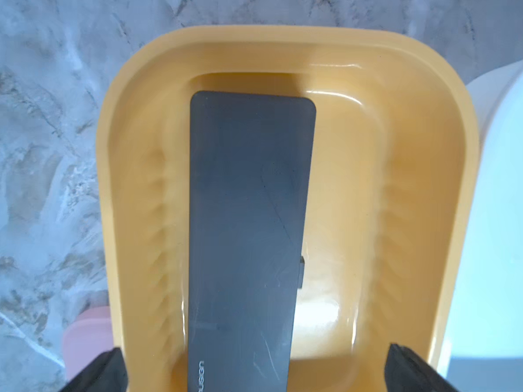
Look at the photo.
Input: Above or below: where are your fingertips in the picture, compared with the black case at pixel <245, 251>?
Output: Below.
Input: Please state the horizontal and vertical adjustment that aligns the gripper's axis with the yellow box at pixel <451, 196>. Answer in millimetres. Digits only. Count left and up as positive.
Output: -85, 30
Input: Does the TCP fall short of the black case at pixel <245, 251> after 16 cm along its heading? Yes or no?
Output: No.
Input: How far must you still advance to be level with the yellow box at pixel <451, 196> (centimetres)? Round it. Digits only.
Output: 5
